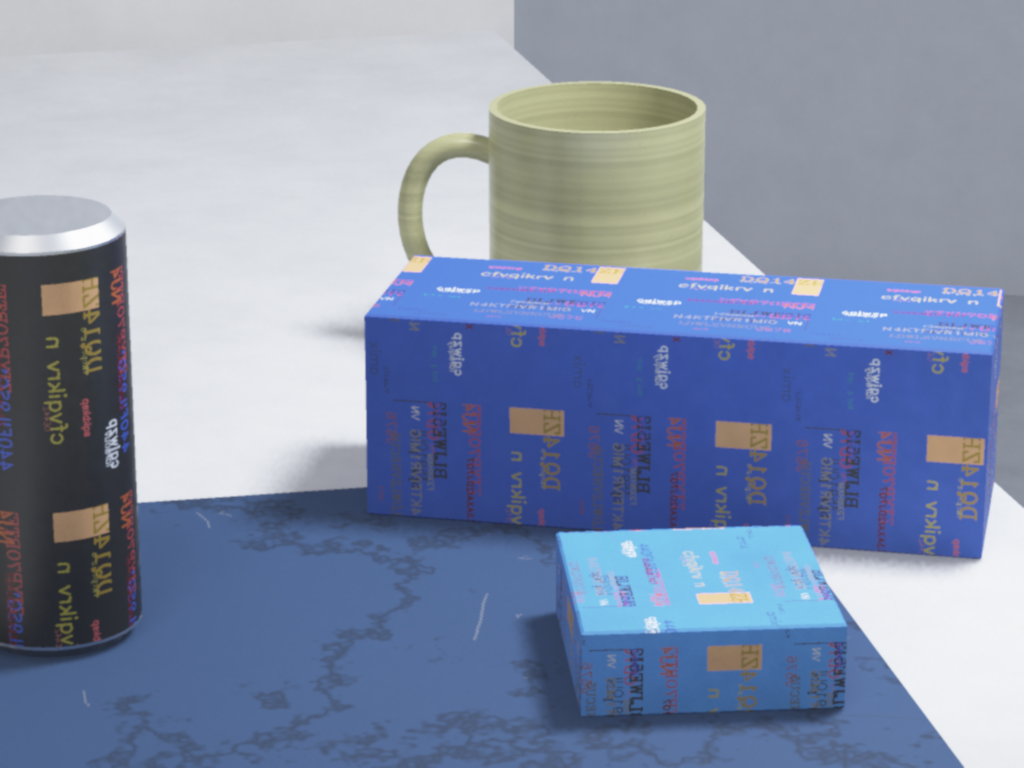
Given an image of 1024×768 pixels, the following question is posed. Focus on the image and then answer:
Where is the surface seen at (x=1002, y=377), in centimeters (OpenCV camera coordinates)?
(55.2, -0.7, 351.2)

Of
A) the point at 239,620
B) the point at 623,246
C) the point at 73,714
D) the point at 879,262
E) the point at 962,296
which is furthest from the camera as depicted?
the point at 879,262

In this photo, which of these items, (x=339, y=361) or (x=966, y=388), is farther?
(x=339, y=361)

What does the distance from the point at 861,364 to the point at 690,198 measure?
194mm

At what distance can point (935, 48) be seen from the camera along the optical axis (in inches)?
146.82

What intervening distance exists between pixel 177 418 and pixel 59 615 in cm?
22.4

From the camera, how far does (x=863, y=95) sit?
3.76 metres

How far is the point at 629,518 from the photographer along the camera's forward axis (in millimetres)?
1048

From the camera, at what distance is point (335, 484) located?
1.10 meters

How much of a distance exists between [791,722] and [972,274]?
2949 millimetres

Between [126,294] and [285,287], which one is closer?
[126,294]

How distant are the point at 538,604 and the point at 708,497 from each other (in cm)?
8.1

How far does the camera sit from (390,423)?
3.461 feet

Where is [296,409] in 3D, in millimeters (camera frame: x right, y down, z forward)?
(-81, 10, 1172)

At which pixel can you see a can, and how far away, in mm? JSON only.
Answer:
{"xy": [66, 429], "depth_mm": 928}

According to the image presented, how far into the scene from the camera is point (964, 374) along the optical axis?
100.9cm

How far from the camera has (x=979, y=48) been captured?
3.72 meters

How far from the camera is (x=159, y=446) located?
1133 millimetres
